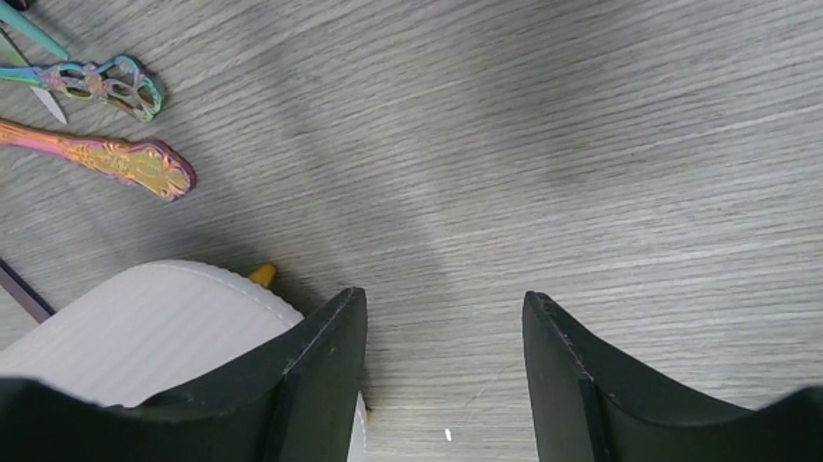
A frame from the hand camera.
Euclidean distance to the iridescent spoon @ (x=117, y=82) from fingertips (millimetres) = 159
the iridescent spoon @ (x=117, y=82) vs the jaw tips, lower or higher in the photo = higher
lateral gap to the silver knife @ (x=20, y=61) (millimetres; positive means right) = -176
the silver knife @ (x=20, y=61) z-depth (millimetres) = 224
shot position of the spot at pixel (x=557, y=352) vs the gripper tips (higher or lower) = lower
